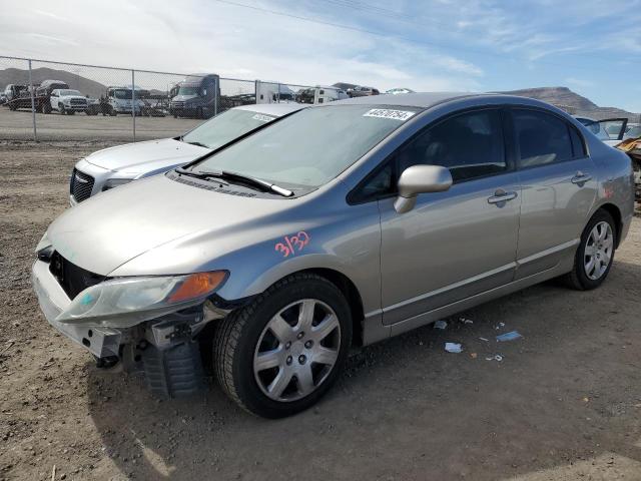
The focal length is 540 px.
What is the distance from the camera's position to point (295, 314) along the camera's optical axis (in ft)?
9.18

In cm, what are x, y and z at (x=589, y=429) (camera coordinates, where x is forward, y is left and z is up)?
(284, -141, -99)

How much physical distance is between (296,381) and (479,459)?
0.98m

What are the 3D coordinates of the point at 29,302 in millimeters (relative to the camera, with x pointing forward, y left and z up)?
(4164, 2246, -475)

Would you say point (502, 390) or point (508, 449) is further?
point (502, 390)

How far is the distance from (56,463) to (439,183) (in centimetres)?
235

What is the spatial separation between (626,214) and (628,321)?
1.14m

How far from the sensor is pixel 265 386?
2779 mm

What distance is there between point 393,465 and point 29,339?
2556 mm

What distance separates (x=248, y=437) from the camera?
2.73 metres

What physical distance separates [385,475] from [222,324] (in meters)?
1.03

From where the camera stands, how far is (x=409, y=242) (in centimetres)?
314

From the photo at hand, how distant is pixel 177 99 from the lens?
23.4 m

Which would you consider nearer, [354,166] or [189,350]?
[189,350]

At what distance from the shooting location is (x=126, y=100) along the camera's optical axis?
23.7 m

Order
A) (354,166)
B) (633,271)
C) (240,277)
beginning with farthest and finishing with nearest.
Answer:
(633,271) → (354,166) → (240,277)

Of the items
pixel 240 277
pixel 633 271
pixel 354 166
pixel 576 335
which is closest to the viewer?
pixel 240 277

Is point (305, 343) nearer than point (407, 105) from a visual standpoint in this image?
Yes

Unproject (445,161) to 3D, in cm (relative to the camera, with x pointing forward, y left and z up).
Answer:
(346, -80, 50)

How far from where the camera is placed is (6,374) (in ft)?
10.5

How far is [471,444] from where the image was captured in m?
2.69

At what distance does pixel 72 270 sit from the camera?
9.43 ft

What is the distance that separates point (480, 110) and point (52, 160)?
1087 centimetres
